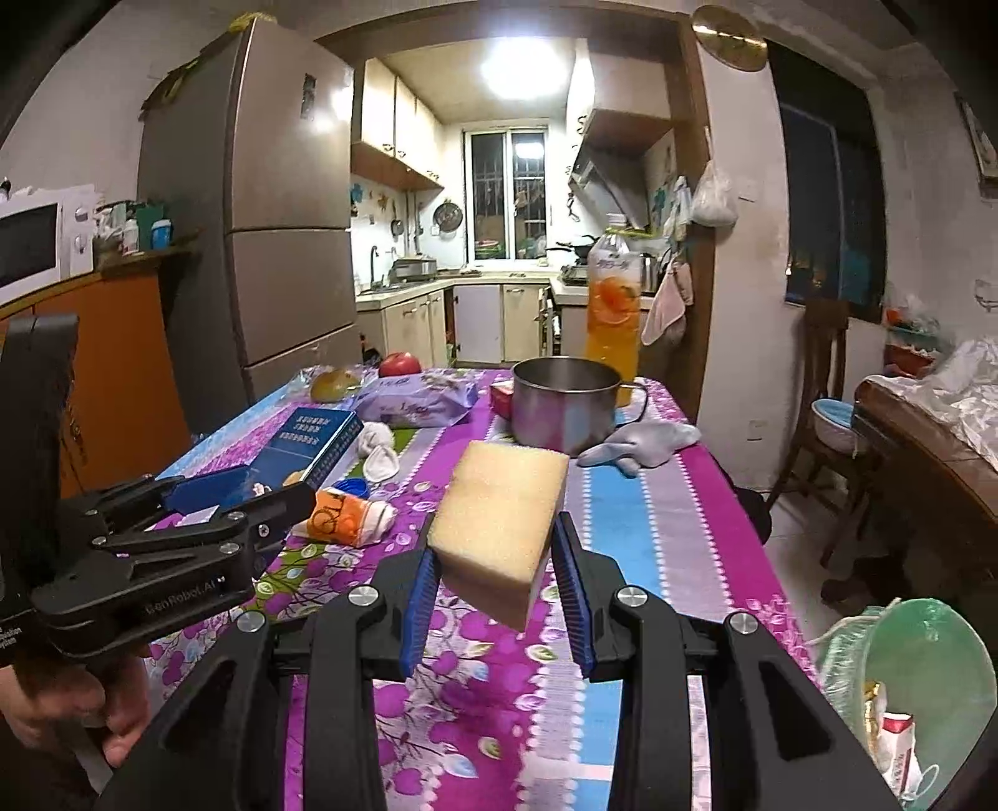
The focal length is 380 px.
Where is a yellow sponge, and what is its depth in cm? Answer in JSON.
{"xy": [499, 512], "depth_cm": 10.0}
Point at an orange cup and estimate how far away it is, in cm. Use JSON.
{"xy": [343, 518], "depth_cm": 30.3}
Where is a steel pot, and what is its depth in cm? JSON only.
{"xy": [565, 400], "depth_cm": 41.5}
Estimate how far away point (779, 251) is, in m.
1.071
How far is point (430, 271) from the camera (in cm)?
286.3
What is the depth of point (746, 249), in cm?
109.3
